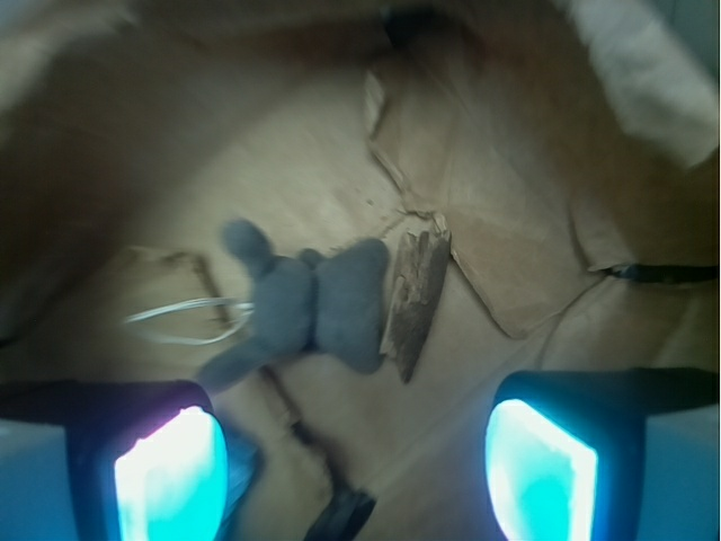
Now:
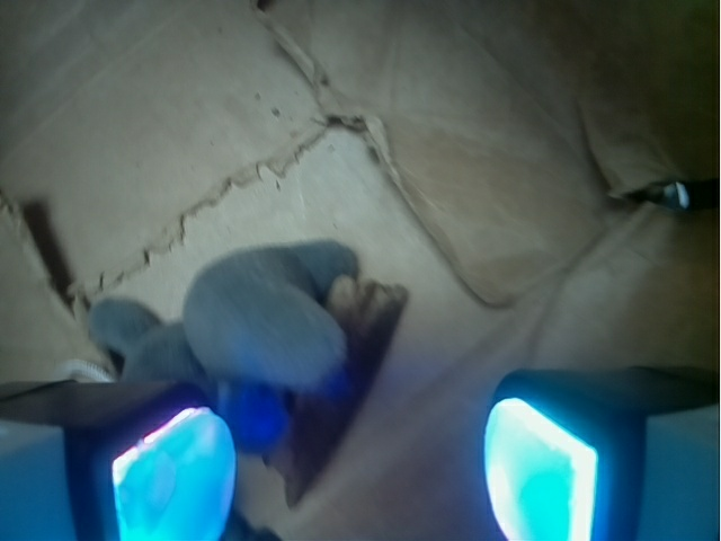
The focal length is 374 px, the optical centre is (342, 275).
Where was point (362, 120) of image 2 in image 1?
[431, 214]
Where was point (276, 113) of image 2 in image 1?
[370, 202]
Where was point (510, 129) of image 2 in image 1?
[525, 220]
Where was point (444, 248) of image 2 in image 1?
[481, 299]
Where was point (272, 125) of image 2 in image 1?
[367, 212]
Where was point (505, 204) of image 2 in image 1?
[521, 271]
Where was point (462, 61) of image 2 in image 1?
[495, 172]
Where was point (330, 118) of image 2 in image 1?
[410, 211]
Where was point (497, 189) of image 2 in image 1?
[516, 261]
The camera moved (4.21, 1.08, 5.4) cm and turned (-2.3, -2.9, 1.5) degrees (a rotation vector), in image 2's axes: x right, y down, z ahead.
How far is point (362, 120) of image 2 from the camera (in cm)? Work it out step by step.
In image 1: (431, 214)
Lens distortion: small
With the camera's turn undone = (431, 214) rotated by (2.3, 2.9, -1.5) degrees = (450, 195)
Disparity in x = 450 − 362 = 88 px
Pixels from centre = 450 − 342 = 108 px
Depth = (focal length × move right − pixels from centre × move ahead) ÷ disparity = (374 × 4.21 − 108 × 5.4) ÷ 88 = (1574.54 − 583.2) ÷ 88 = 991.34 ÷ 88 = 11.3 cm
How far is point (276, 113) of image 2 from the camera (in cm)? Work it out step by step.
In image 1: (370, 202)
Lens distortion: small
With the camera's turn undone = (370, 202) rotated by (2.3, 2.9, -1.5) degrees = (387, 185)
Disparity in x = 387 − 276 = 111 px
Pixels from centre = 387 − 342 = 45 px
Depth = (focal length × move right − pixels from centre × move ahead) ÷ disparity = (374 × 4.21 − 45 × 5.4) ÷ 111 = (1574.54 − 243) ÷ 111 = 1331.54 ÷ 111 = 12.0 cm
